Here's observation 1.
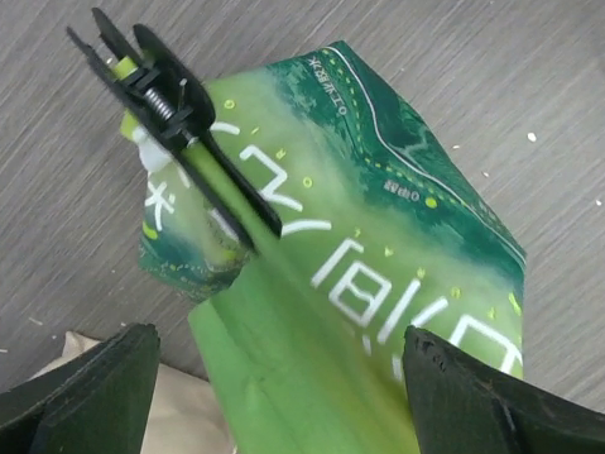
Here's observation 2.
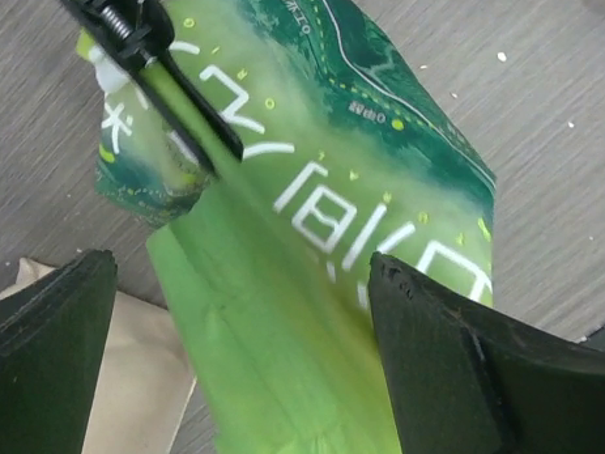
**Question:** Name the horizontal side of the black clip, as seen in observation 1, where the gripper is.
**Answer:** right

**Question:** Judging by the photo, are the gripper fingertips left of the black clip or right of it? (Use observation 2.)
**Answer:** right

